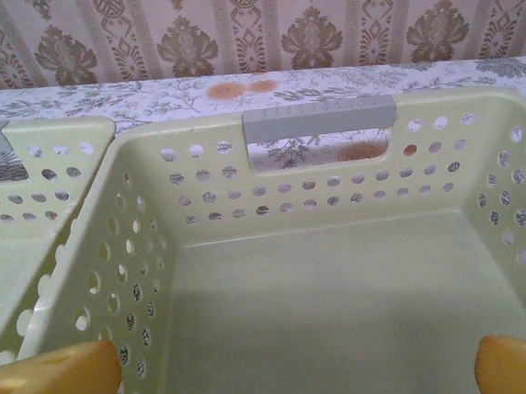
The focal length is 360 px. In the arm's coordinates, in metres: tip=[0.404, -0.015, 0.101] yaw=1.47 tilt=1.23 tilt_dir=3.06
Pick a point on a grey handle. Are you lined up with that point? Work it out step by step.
Grey handle: pixel (318, 119)
Spot straight below the gripper: below the image
Error right in the image ≈ 0.012 m
Error up in the image ≈ 0.125 m
Image right, in the arm's axes = (cos(yaw), sin(yaw)) = (cos(1.47), sin(1.47)) = (0.101, 0.995)
Image up, in the arm's axes = (-sin(yaw), cos(yaw)) = (-0.995, 0.101)
Move = error right × image right + error up × image up = 0.012 × (0.101, 0.995) + 0.125 × (-0.995, 0.101) = (-0.123, 0.025) m
Goal = tip + move = (0.404, -0.015) + (-0.123, 0.025) = (0.281, 0.010) m
Length of the move = √((-0.123)² + 0.025²) = 0.126 m
Lined up (within 0.02 m)? 0.126 ≥ 0.02, so no
